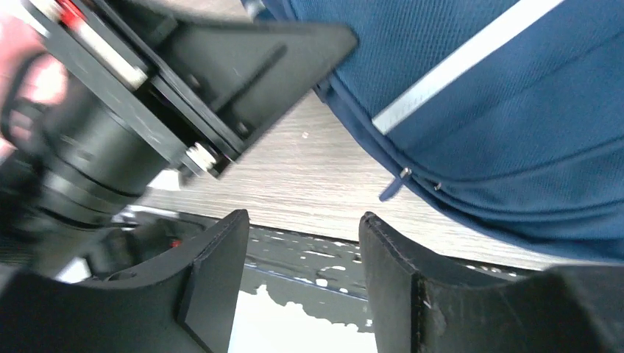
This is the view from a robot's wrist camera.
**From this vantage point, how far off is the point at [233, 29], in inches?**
5.7 in

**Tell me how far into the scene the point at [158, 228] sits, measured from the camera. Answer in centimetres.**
51.2 cm

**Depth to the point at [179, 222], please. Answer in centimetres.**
50.8 cm

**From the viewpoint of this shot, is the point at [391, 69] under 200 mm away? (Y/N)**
Y

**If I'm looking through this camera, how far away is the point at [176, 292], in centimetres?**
7.0 cm

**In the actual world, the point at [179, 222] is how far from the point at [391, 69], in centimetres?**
44.8 cm

